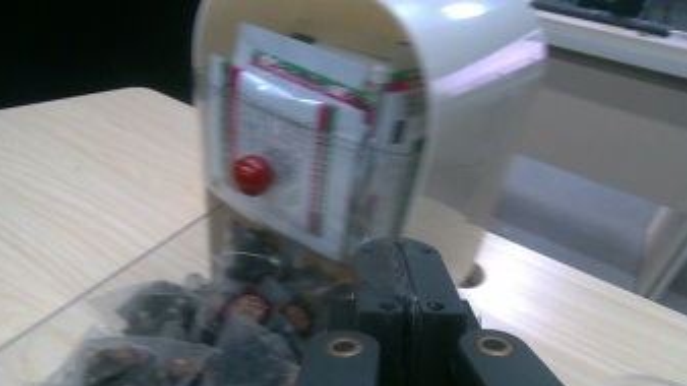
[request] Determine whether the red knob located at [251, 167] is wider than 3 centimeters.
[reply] no
